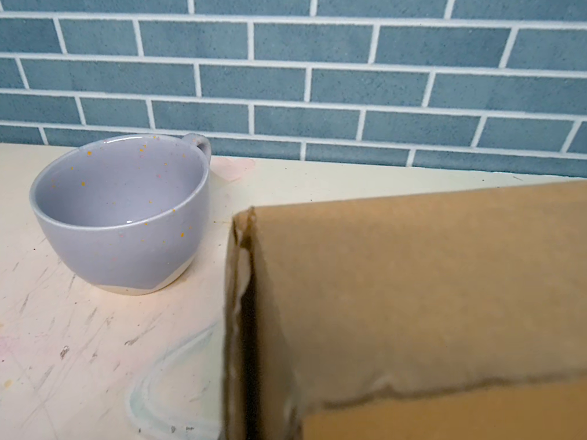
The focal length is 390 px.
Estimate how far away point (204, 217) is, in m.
0.28
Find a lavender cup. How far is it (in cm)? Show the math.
Pixel: (119, 199)
Edges: (120, 137), (121, 293)
Span in pixels = √((121 - 120)² + (293 - 137)²) = 156 px
Physical span ≈ 12.2 cm
Depth = focal length · physical span / span in pixels = 390 · 12.2 / 156 = 30.5 cm
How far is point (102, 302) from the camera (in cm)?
28.9
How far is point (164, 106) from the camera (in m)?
0.47
